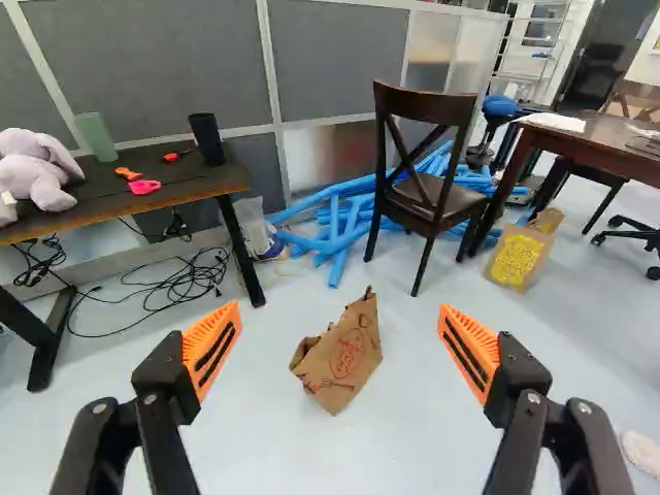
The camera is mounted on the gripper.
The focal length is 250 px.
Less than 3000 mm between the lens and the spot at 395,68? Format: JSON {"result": true}
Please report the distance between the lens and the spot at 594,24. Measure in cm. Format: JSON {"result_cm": 398.8}
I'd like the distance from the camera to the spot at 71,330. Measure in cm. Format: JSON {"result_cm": 114.1}
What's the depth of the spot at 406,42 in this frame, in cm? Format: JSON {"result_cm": 143.7}
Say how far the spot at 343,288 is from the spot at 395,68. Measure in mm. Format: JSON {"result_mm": 1370}
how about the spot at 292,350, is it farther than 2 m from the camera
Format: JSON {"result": false}
